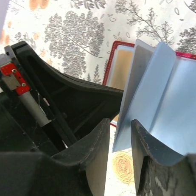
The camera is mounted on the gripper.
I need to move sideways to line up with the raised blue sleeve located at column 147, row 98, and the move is 24 millimetres right.
